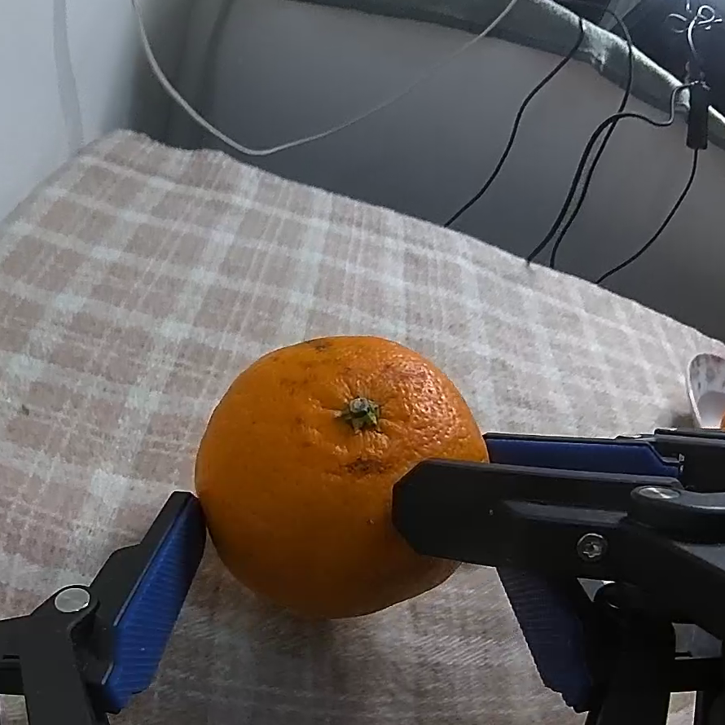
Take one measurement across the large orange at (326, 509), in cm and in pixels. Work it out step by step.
True size ≈ 6.8 cm
Edges: (297, 612), (375, 338)
Size in the image = √((375 - 297)² + (612 - 338)²) = 285 px
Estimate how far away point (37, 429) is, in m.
0.150
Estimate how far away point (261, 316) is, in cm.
22.6
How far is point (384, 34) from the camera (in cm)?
37.1
